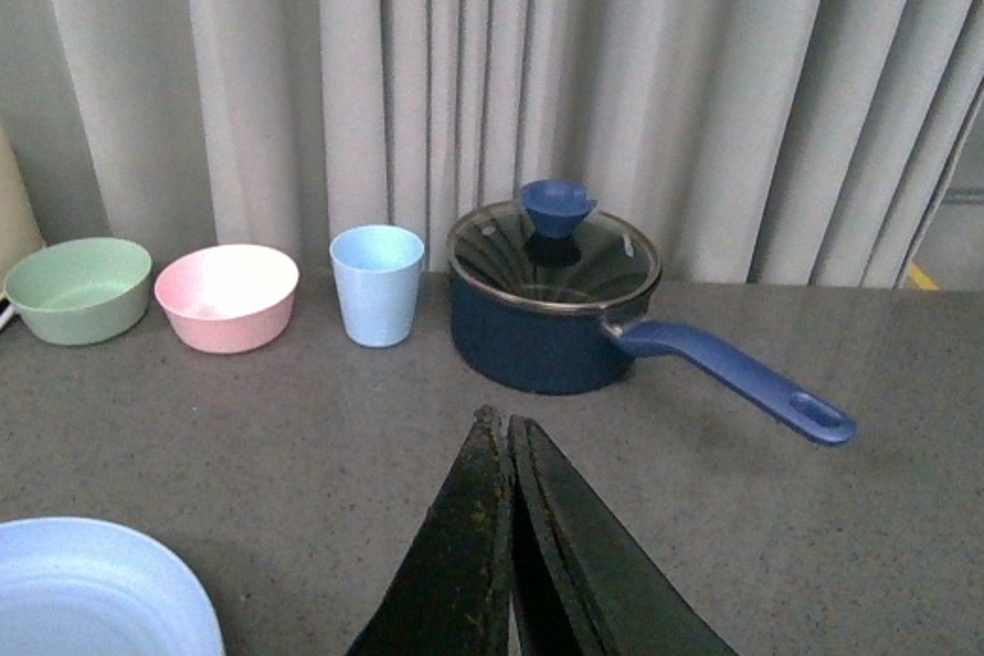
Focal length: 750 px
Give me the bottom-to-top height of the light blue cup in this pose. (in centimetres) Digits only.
7.5
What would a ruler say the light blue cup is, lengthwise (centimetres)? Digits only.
10.4
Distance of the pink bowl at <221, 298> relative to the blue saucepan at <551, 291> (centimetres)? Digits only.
29.8
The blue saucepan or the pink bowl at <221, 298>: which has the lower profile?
pink bowl
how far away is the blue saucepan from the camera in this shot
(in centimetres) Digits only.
54.4
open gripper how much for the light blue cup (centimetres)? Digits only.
6.3
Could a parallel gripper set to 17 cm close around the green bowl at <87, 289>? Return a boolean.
true
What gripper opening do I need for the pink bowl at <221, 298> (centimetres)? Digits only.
11.3
